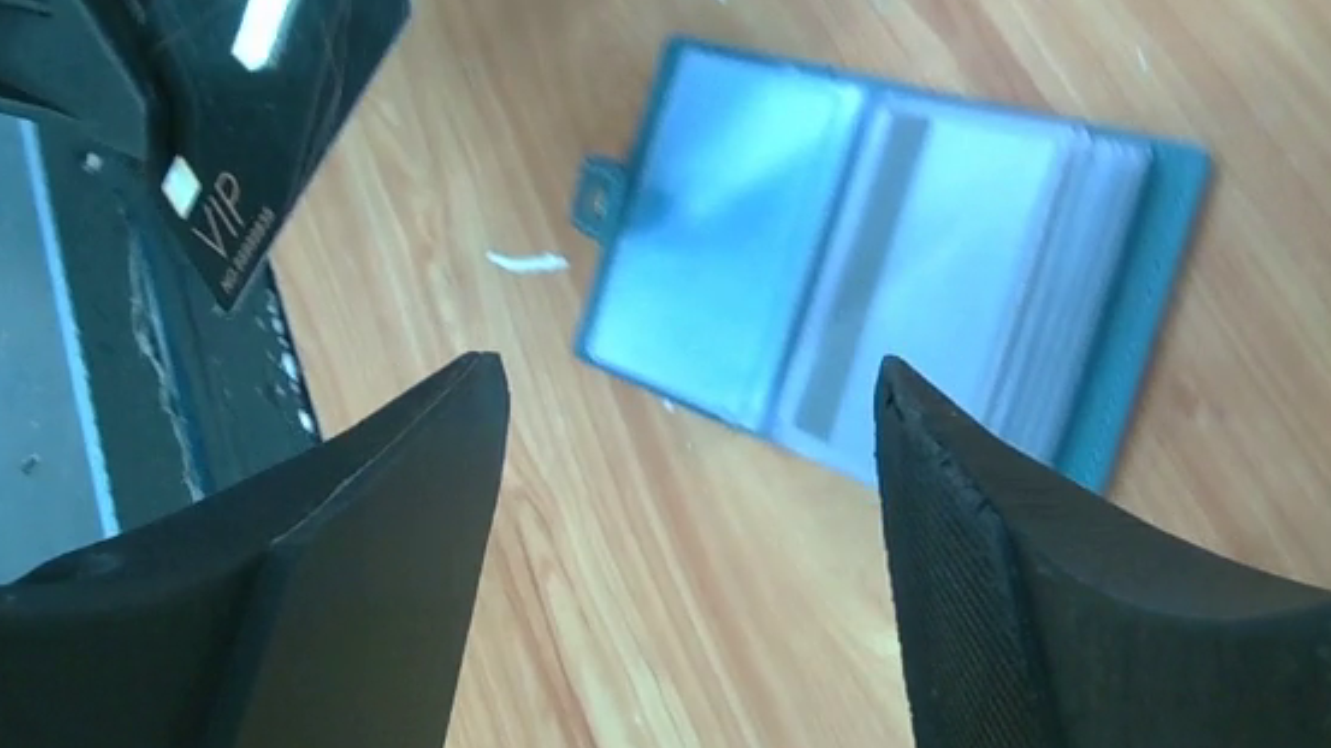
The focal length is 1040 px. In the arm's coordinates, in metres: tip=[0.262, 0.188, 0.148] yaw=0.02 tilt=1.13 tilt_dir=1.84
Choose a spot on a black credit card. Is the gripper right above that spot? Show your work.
Black credit card: at (280, 8)
Spot straight below the gripper: (942, 415)
Gap right in the picture ≈ -0.071 m
Gap up in the picture ≈ 0.065 m
Picture right, in the arm's axes = (cos(yaw), sin(yaw)) = (cos(0.02), sin(0.02)) = (1.000, 0.020)
Picture up, in the arm's axes = (-sin(yaw), cos(yaw)) = (-0.020, 1.000)
Move = gap right * picture right + gap up * picture up = -0.071 * (1.000, 0.020) + 0.065 * (-0.020, 1.000) = (-0.072, 0.064) m
New position = tip + move = (0.262, 0.188) + (-0.072, 0.064) = (0.190, 0.252) m
Length of the move = sqrt((-0.072)^2 + 0.064^2) = 0.096 m
Lined up (within 0.02 m)? 0.096 >= 0.02, so no
